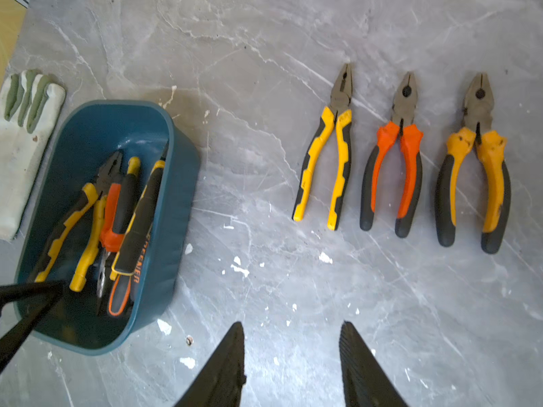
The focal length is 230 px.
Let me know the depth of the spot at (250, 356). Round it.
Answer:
approx. 25 cm
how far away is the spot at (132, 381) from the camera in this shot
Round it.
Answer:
approx. 28 cm
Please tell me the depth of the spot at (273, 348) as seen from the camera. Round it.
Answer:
approx. 24 cm
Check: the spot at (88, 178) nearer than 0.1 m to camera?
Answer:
no
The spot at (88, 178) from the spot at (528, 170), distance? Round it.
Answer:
approx. 51 cm
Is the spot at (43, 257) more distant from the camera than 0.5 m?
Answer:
no
